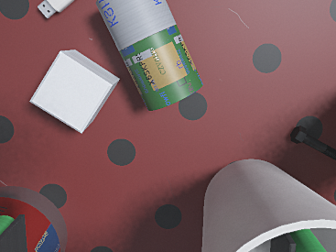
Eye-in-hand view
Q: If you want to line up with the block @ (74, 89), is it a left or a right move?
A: The block @ (74, 89) is positioned to the gripper's left.
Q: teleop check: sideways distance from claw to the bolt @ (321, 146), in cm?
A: In the left-right direction, the bolt @ (321, 146) is displaced from the claw by 10 centimetres to the right.
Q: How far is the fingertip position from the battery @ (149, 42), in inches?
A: Measured from the fingertips, the battery @ (149, 42) is 3 inches away.
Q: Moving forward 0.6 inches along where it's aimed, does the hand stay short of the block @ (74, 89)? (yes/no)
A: yes
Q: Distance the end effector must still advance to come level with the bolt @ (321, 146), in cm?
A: Moving straight along its axis, the tool tip reaches the level of the bolt @ (321, 146) after 6 centimetres.
